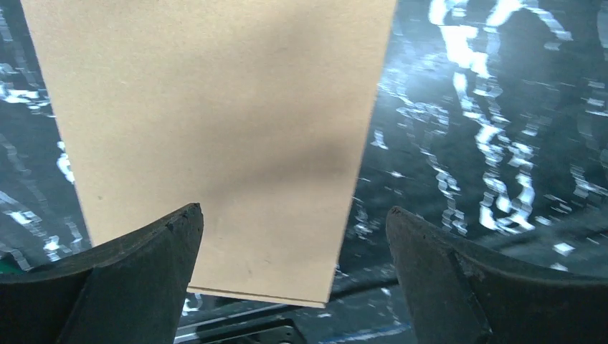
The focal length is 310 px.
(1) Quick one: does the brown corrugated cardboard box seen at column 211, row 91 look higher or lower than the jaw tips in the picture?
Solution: higher
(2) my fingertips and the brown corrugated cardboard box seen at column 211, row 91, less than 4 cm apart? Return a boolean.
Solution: false
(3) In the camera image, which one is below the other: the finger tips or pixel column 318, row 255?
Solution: pixel column 318, row 255
